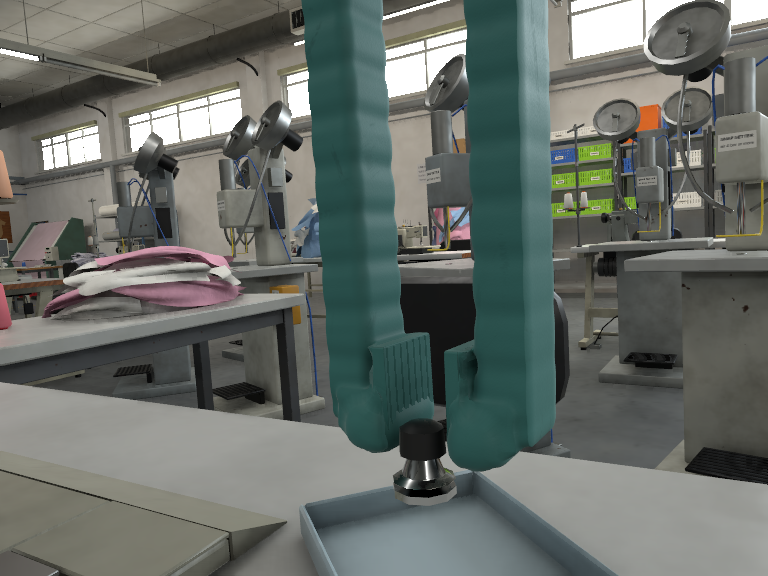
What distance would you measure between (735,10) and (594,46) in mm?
1596

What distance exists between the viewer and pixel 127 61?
1191.8 centimetres

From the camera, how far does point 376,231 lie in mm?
245

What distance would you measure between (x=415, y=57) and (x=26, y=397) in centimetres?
924.0

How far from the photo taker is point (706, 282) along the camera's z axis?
1961 millimetres

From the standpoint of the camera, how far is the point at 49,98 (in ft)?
41.62

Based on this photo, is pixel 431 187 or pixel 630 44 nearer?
pixel 431 187

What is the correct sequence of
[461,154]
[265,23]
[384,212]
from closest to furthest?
[384,212] < [461,154] < [265,23]

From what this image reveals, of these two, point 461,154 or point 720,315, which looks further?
point 461,154

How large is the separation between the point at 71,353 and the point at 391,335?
120.5cm

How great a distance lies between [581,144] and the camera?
7.76 meters

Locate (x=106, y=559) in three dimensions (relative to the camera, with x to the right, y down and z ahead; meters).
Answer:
(-0.133, 0.131, 0.281)

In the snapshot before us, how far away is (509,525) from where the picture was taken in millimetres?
315

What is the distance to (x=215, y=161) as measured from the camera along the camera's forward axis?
11.38m

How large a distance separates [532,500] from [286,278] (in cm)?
285.1

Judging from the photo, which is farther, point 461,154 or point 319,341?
point 319,341

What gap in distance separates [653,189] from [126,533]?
342.7 centimetres

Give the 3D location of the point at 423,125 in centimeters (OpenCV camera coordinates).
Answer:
(60.4, -248.5, 894.6)

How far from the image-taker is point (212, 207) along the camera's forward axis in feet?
37.94

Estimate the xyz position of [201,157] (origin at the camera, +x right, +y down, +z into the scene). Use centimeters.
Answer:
(-361.3, -258.3, 1157.9)

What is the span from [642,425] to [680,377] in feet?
2.33

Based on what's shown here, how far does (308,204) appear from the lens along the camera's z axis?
33.749 feet

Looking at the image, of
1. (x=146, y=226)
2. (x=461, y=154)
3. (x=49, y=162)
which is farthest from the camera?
(x=49, y=162)
